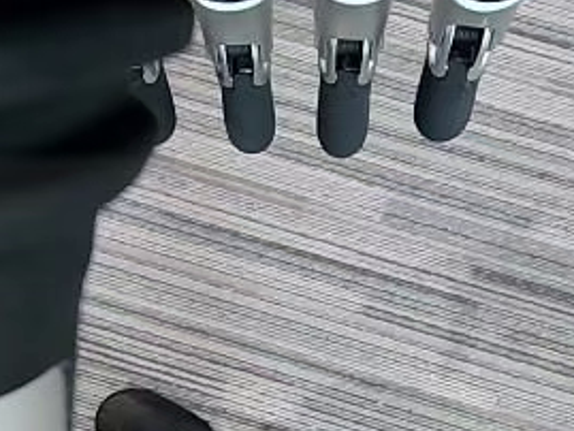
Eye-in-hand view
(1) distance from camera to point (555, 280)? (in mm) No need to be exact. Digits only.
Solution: 619
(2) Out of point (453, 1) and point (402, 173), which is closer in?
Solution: point (453, 1)
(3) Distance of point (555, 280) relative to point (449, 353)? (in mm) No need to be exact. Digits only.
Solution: 124
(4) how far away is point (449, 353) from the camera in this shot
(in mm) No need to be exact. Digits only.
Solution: 596
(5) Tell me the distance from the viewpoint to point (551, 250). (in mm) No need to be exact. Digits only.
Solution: 628
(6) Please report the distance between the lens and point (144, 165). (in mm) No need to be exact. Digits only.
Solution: 64
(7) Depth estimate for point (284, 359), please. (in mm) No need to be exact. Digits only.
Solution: 592
